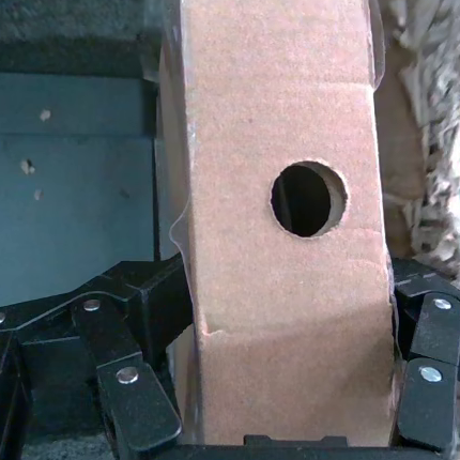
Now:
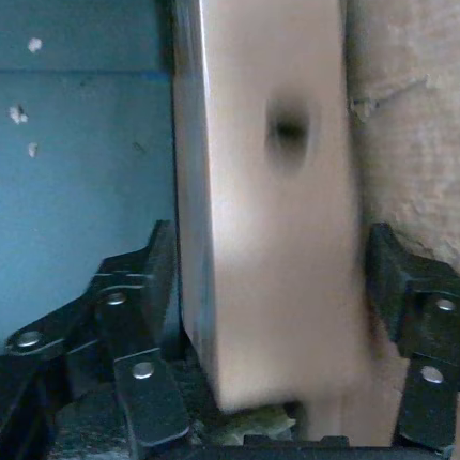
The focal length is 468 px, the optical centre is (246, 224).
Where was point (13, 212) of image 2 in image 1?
[19, 246]
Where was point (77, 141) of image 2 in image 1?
[74, 189]
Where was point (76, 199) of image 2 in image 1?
[72, 236]
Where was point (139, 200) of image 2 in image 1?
[124, 237]
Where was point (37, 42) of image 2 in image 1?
[47, 113]
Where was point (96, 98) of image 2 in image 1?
[91, 155]
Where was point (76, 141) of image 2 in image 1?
[73, 189]
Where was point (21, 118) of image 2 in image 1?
[30, 169]
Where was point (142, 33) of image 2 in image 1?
[129, 106]
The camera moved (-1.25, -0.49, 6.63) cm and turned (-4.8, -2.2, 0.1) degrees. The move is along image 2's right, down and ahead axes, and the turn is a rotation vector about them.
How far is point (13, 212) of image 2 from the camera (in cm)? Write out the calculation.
Same point in image 1: (19, 246)
Lens distortion: small
With the camera's turn undone = (19, 246) rotated by (4.8, 2.2, -0.1) degrees = (41, 207)
Parallax in x = 41 − 13 = 28 px
Pixels from centre = 41 − 246 = -205 px
Depth = (focal length × move right − pixels from centre × move ahead) ÷ parallax = (468 × (-1.25) − (-205) × 6.63) ÷ 28 = (-585 − (-1359.15)) ÷ 28 = 774.15 ÷ 28 = 27.6 cm
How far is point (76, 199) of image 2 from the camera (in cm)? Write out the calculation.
Same point in image 1: (72, 236)
Lens distortion: small
With the camera's turn undone = (72, 236) rotated by (4.8, 2.2, -0.1) degrees = (92, 197)
Parallax in x = 92 − 76 = 16 px
Pixels from centre = 92 − 246 = -154 px
Depth = (focal length × move right − pixels from centre × move ahead) ÷ parallax = (468 × (-1.25) − (-154) × 6.63) ÷ 16 = (-585 − (-1021.02)) ÷ 16 = 436.02 ÷ 16 = 27.3 cm
